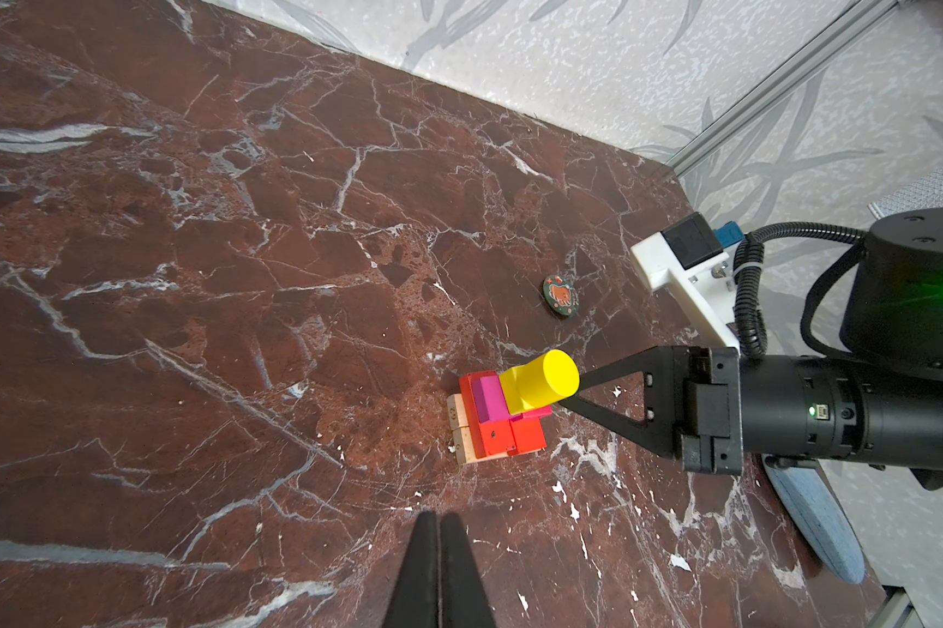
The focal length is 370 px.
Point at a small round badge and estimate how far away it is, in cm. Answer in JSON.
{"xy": [560, 296], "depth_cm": 41.1}
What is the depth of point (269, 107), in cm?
33.5
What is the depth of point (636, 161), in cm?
66.9
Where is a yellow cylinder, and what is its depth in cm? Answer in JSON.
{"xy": [541, 380], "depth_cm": 24.1}
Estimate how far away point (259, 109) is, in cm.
32.9
